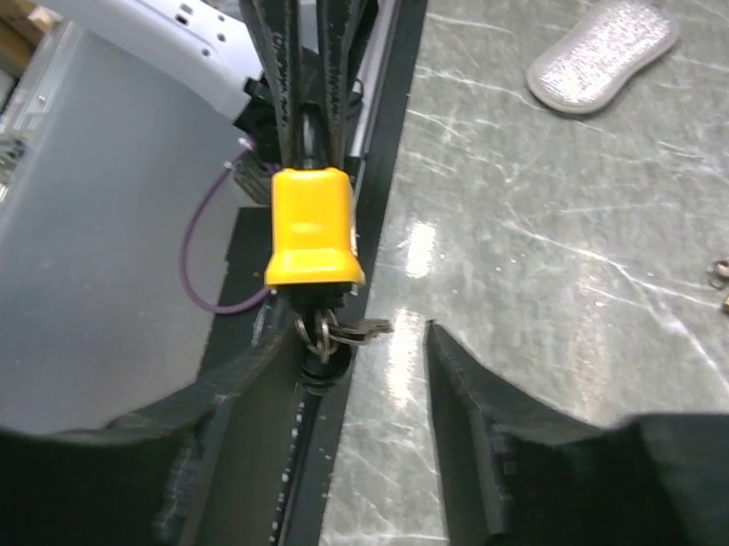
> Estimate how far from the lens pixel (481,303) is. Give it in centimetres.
The camera is 42.7 cm from pixel (481,303).
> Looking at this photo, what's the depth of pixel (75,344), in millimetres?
Close to 532 mm.
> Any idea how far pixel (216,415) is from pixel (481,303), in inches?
approx 14.6 in
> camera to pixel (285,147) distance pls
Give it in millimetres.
That's 155 mm.
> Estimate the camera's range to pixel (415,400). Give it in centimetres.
Pixel (415,400) sits about 41.2 cm away.
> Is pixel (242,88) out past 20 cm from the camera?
yes
